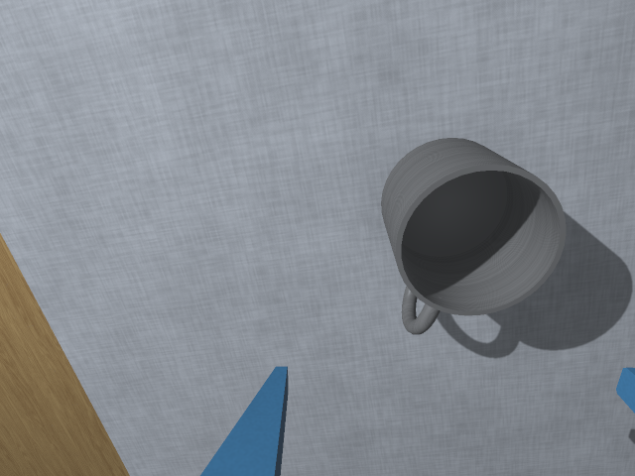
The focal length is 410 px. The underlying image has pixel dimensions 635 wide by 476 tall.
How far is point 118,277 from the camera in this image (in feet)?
1.060

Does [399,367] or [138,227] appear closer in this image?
[138,227]

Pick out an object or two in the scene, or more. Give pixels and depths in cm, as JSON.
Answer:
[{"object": "mug", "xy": [468, 230], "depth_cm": 29.1}]

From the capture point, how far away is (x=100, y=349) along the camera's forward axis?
1.159 feet

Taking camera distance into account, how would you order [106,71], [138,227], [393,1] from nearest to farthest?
1. [393,1]
2. [106,71]
3. [138,227]

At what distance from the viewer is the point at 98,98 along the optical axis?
268 millimetres

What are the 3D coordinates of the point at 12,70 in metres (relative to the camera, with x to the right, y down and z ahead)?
(-0.198, -0.109, 0.263)

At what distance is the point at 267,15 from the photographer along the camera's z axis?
0.803 feet

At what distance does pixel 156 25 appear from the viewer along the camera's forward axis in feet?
0.818

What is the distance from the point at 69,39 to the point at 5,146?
0.092 m

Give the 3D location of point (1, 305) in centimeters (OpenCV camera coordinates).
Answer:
(-89.6, 19.3, 115.0)

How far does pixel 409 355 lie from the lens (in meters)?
0.343

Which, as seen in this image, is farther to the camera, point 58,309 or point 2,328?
point 2,328

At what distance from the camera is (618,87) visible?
0.253 metres

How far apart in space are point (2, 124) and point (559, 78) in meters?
0.368

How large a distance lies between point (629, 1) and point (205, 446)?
1.563ft

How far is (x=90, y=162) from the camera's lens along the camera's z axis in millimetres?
286

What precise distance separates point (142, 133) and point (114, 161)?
0.030 metres
